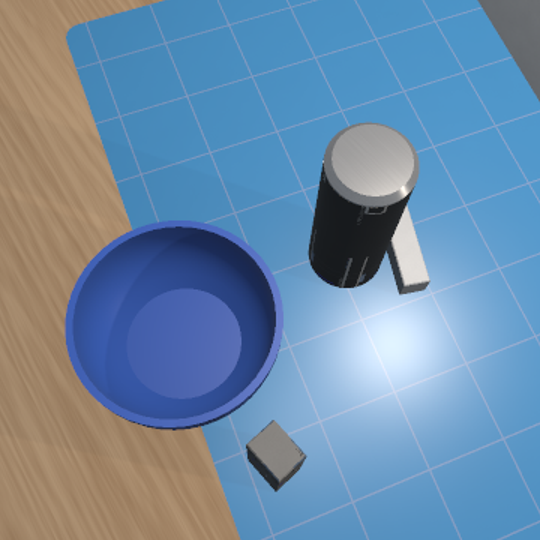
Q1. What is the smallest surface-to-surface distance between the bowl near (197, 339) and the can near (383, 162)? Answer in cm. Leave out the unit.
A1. 3.8

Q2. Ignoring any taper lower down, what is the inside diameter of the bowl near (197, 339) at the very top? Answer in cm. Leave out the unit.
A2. 12.2

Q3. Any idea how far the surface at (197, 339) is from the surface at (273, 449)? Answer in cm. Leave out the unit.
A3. 12.0

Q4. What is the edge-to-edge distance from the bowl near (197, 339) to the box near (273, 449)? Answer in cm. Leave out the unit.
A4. 2.2

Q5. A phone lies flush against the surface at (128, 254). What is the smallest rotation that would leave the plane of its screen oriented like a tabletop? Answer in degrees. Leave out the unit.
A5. 81

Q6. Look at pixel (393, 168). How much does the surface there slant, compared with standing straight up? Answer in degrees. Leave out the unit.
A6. 90

